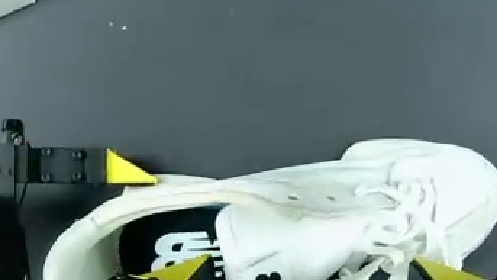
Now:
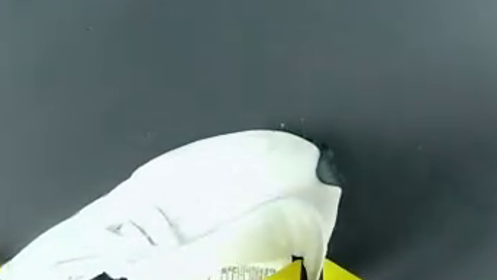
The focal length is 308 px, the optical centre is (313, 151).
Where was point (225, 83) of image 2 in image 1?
[435, 104]
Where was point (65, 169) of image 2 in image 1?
[285, 111]
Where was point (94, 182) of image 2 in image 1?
[314, 134]
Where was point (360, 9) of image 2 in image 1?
out of view
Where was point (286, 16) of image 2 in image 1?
[476, 74]
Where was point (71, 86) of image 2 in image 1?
[310, 44]
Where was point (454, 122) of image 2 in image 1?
out of view
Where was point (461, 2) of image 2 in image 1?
out of view
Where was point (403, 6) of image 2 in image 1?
out of view
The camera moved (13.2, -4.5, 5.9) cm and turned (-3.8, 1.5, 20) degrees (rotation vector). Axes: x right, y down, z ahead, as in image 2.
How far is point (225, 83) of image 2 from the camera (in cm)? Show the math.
In image 1: (435, 104)
Lens distortion: too large to triangulate
Estimated depth ≈ 18.8 cm
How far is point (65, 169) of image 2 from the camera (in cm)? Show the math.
In image 1: (285, 111)
Lens distortion: too large to triangulate
Estimated depth ≈ 16.0 cm
